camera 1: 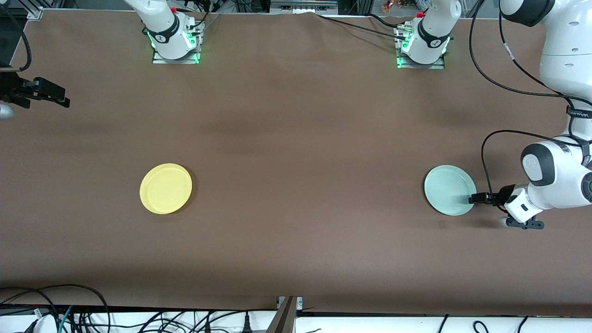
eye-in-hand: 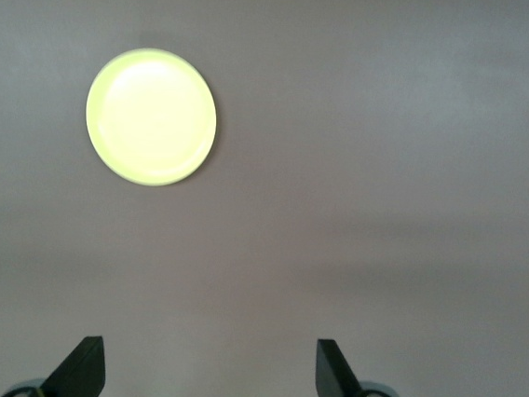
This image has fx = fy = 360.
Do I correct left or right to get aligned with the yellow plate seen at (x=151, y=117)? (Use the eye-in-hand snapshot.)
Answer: Left.
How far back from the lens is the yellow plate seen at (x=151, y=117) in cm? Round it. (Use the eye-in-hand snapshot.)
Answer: Around 52 centimetres.
